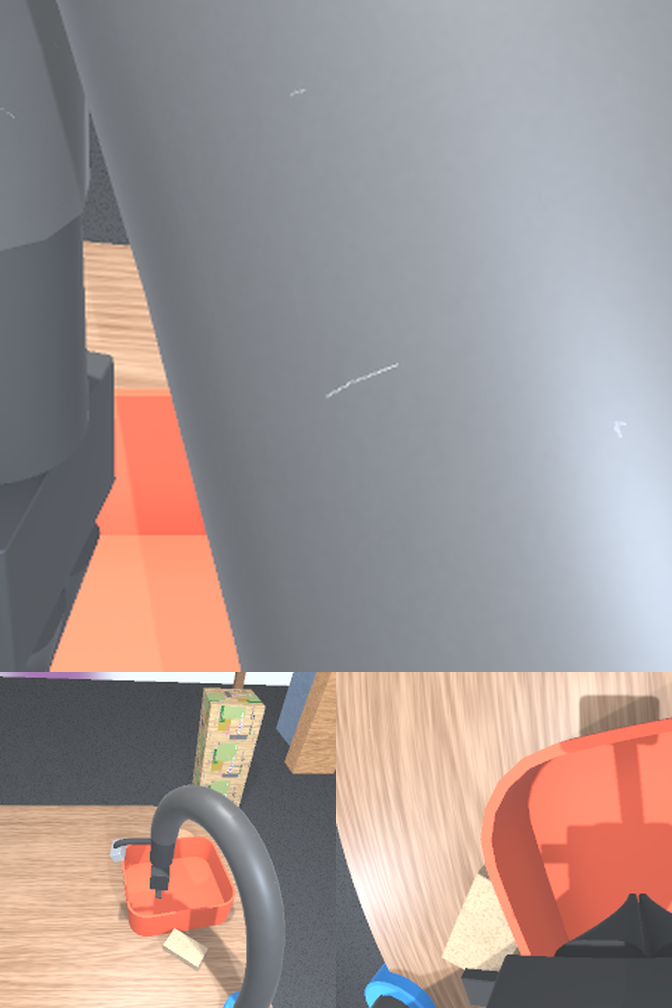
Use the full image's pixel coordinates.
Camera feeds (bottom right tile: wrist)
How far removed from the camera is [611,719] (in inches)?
8.39

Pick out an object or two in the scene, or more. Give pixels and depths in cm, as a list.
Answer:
- box (480, 929): 26.7 cm

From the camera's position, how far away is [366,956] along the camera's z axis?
52.14 inches

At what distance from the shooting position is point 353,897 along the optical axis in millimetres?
1226

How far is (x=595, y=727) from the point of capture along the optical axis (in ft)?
0.716

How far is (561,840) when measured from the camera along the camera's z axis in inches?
9.75

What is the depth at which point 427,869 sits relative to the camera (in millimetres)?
292

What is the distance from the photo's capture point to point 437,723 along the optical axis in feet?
0.815
